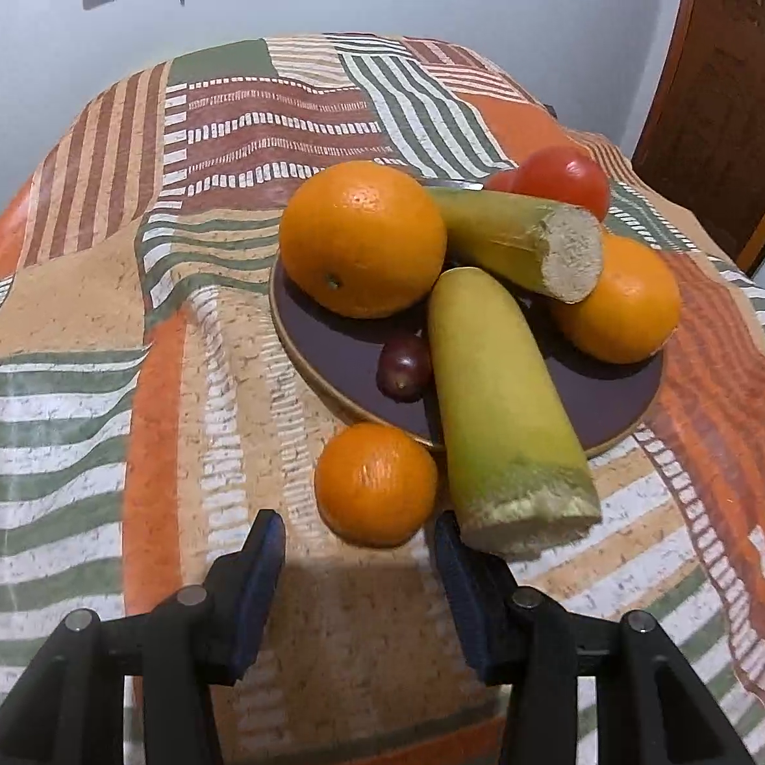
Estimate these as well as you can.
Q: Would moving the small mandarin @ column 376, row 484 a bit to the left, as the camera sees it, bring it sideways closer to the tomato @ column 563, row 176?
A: no
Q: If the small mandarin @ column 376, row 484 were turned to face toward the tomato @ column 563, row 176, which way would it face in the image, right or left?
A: right
